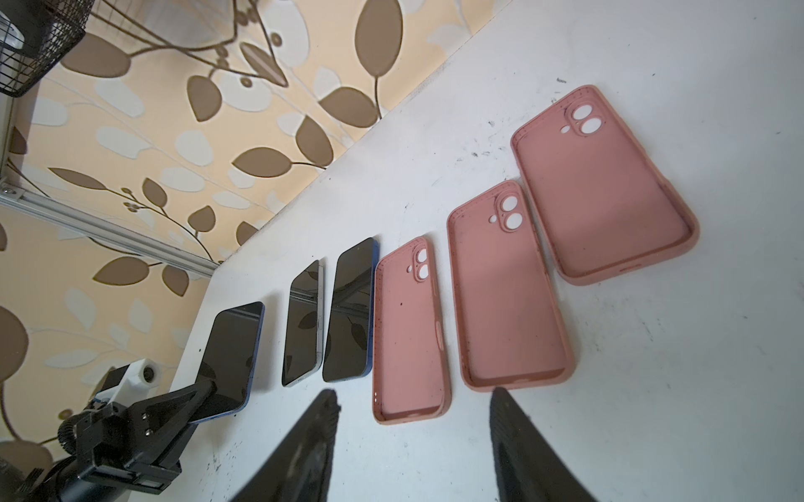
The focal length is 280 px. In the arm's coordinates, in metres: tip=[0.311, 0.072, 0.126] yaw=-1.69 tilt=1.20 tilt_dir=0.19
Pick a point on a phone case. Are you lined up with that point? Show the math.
Phone case: at (618, 222)
Where the gripper would land, going straight down: (529, 430)
Gap right in the image ≈ 0.086 m
Gap up in the image ≈ 0.101 m
Image right, in the arm's axes = (cos(yaw), sin(yaw)) = (cos(-1.69), sin(-1.69)) = (-0.119, -0.993)
Image up, in the arm's axes = (-sin(yaw), cos(yaw)) = (0.993, -0.119)
Move = gap right × image right + gap up × image up = 0.086 × (-0.119, -0.993) + 0.101 × (0.993, -0.119) = (0.090, -0.097) m
New position = tip + move = (0.311, 0.072) + (0.090, -0.097) = (0.401, -0.025) m
Distance to move = √(0.090² + (-0.097)²) = 0.132 m
Lined up (within 0.02 m)? 0.132 ≥ 0.02, so no
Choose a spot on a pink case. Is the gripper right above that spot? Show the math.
Pink case: at (411, 375)
Where the gripper would land, going straight down: (529, 430)
Gap right in the image ≈ -0.090 m
Gap up in the image ≈ 0.042 m
Image right, in the arm's axes = (cos(yaw), sin(yaw)) = (cos(-1.69), sin(-1.69)) = (-0.119, -0.993)
Image up, in the arm's axes = (-sin(yaw), cos(yaw)) = (0.993, -0.119)
Move = gap right × image right + gap up × image up = -0.090 × (-0.119, -0.993) + 0.042 × (0.993, -0.119) = (0.052, 0.084) m
New position = tip + move = (0.311, 0.072) + (0.052, 0.084) = (0.363, 0.156) m
Distance to move = √(0.052² + 0.084²) = 0.099 m
Lined up (within 0.02 m)? 0.099 ≥ 0.02, so no
